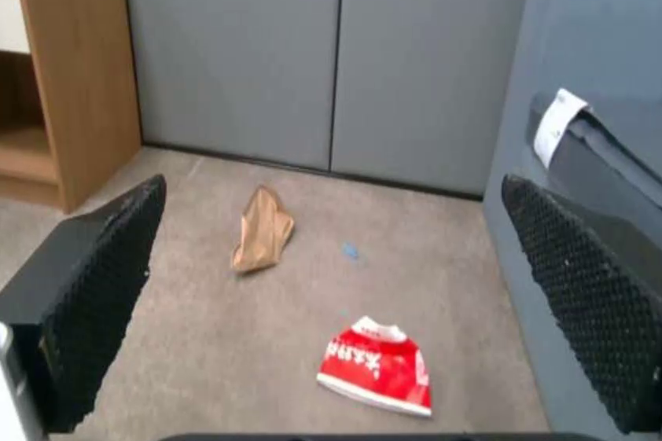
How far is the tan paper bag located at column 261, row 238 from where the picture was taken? 0.832 m
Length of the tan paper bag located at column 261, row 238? 0.191 m
